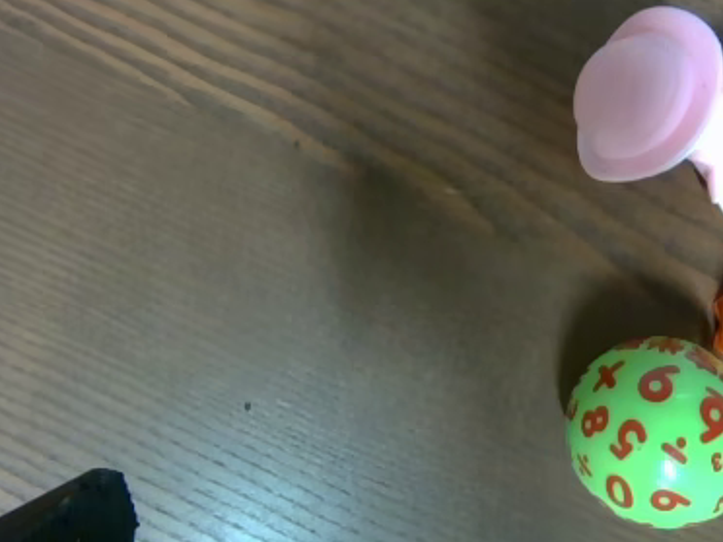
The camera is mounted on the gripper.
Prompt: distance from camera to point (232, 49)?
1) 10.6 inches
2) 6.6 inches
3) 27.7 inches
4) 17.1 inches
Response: 1

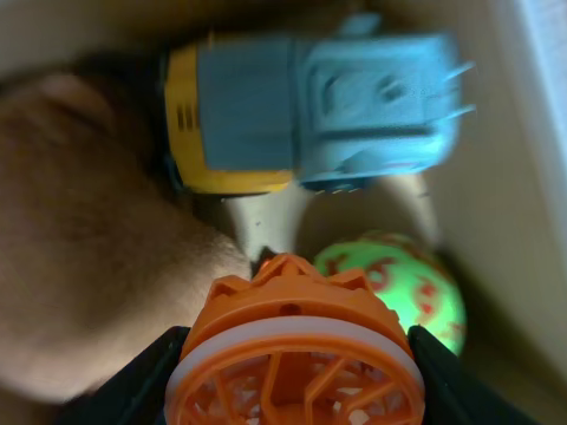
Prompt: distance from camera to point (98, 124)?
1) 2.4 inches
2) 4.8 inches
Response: 2

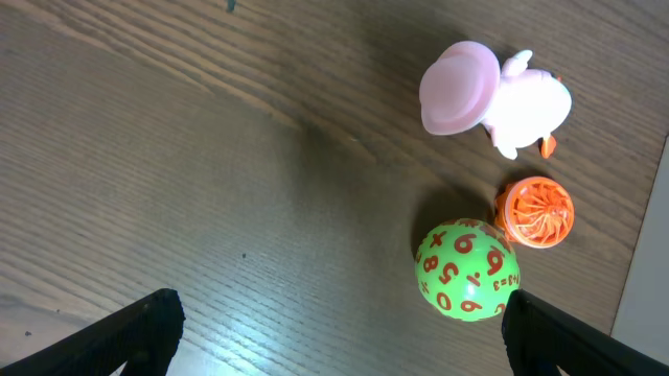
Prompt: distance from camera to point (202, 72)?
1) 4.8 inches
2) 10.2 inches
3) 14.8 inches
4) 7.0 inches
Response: 2

